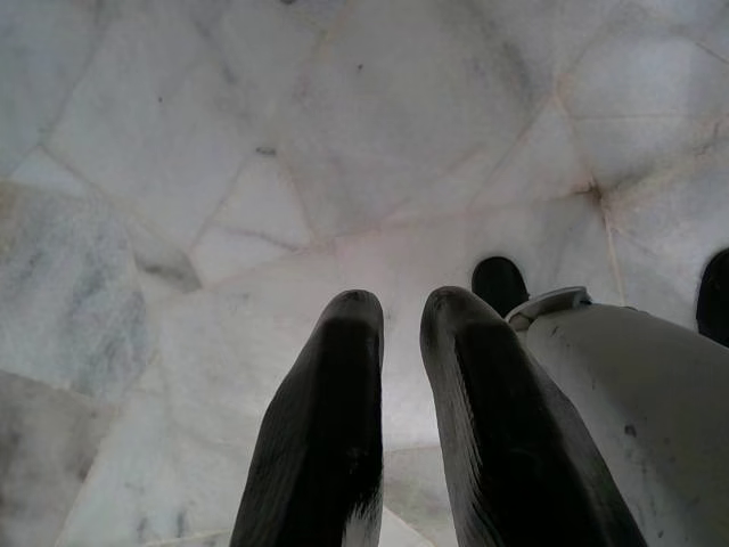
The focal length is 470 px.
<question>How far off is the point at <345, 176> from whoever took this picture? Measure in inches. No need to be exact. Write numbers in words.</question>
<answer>Twenty-seven inches</answer>
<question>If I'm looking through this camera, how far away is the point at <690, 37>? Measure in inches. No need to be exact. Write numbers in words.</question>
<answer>Twenty-four inches</answer>
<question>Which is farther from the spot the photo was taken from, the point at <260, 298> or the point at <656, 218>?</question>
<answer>The point at <260, 298></answer>
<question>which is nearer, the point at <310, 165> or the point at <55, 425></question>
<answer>The point at <310, 165></answer>
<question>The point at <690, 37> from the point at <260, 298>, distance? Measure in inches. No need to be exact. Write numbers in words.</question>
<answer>Twenty-seven inches</answer>
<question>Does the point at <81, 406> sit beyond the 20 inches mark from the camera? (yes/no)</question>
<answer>Yes</answer>
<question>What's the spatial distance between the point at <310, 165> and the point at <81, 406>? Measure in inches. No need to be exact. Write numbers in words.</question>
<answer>Twenty-three inches</answer>
